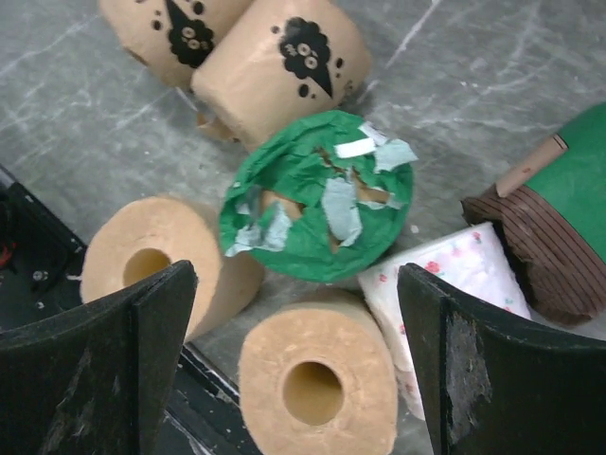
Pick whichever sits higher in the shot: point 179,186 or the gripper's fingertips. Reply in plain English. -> Point 179,186 is higher in the shot.
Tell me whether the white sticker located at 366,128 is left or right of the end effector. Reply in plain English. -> For the white sticker located at 366,128, it's right.
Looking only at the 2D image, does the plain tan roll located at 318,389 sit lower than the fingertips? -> Yes.
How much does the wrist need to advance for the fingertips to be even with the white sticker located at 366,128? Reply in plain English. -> 122 millimeters along the approach axis.
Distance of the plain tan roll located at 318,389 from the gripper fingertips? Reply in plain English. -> 148 millimeters away.
